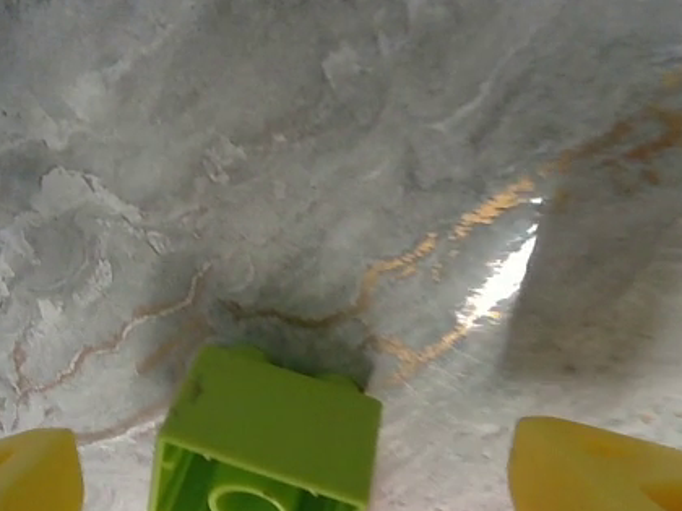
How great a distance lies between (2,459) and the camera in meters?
0.078

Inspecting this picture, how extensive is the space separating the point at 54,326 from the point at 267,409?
48 mm

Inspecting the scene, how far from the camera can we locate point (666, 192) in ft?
0.268

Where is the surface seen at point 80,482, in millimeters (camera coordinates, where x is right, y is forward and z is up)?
(-39, 94, -34)

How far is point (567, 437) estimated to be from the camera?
0.086 metres

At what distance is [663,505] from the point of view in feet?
0.248

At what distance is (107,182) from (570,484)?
7.6cm

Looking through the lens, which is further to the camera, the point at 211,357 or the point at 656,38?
the point at 211,357

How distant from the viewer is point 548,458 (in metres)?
0.086

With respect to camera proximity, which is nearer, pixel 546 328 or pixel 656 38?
pixel 656 38

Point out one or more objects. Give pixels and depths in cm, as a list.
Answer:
- lime green square brick (262,476): 9.7 cm

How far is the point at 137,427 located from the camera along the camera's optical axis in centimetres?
13.1

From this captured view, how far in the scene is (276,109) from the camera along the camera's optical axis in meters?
0.083

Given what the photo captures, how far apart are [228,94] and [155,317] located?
4.6cm

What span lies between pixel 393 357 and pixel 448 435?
2.0cm

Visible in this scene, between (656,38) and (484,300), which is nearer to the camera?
(656,38)

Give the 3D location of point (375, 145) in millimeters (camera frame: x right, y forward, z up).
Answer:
(4, 84, 15)

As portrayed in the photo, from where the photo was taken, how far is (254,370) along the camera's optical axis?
103mm
